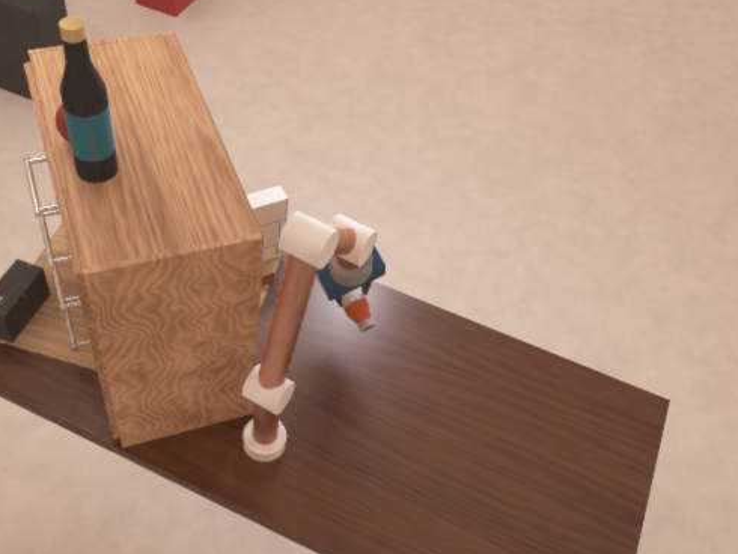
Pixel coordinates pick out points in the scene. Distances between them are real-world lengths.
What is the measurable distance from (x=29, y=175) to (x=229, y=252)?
0.366 meters

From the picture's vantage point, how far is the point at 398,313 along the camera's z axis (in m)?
1.622

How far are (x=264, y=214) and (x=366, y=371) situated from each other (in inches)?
14.71

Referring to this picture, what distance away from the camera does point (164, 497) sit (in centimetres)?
208.1

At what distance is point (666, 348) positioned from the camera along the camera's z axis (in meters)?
2.708

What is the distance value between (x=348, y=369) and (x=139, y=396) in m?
0.440

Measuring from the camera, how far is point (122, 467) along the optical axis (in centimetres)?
211.9

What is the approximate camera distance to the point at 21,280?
4.702 ft

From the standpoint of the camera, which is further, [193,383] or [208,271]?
[193,383]

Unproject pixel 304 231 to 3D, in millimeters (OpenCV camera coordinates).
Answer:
(-87, -62, 1058)

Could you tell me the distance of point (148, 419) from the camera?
1289 mm

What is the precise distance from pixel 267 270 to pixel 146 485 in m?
0.878

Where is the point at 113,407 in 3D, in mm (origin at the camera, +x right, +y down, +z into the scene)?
(-416, 212, 1222)

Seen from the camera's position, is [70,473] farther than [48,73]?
Yes

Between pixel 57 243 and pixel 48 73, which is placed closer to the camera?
pixel 48 73

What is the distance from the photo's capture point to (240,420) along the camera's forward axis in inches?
55.13

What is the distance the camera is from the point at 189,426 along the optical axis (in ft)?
4.459
